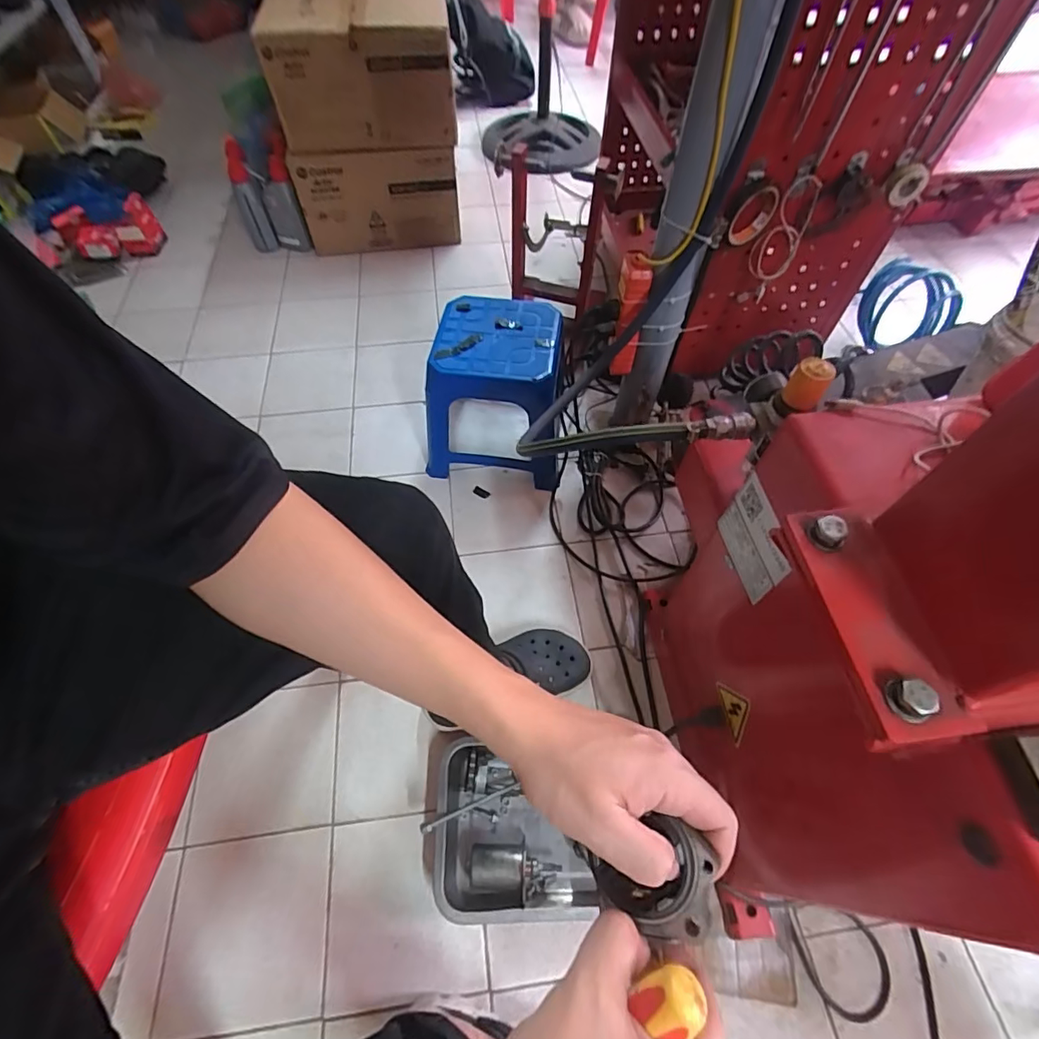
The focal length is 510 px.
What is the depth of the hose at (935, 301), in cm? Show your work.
Opposite edges: (857, 303), (963, 303)
Actual size ≈ 23.0 cm
Size in pixels = 963 - 857 = 106 px
Depth = focal length * actual size / size in pixels = 510 * 23.0 / 106 = 110.7 cm
